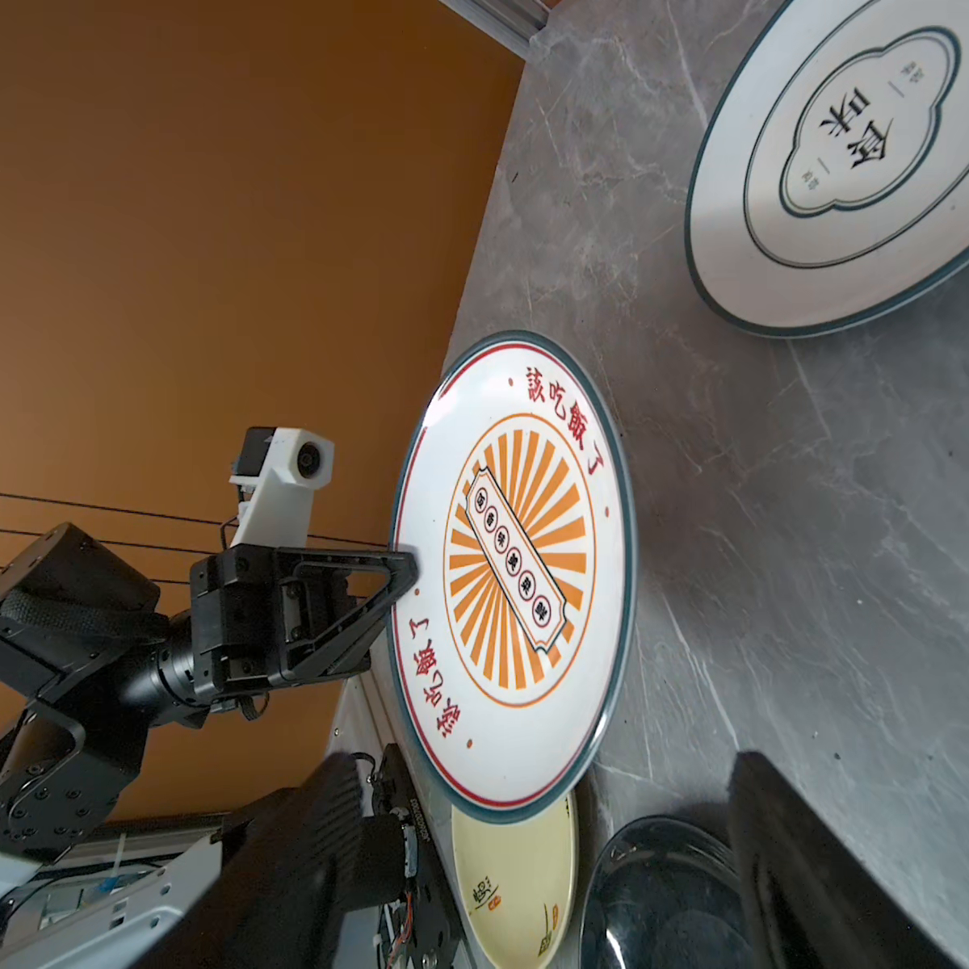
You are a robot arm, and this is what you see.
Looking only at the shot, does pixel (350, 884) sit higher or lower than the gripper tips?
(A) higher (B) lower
(B)
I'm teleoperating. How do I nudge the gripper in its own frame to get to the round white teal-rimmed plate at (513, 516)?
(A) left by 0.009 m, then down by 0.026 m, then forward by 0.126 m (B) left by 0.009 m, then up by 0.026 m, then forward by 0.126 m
(A)
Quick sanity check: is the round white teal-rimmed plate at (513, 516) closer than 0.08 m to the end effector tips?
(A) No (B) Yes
(A)
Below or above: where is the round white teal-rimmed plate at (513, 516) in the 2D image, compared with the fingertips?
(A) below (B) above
(B)
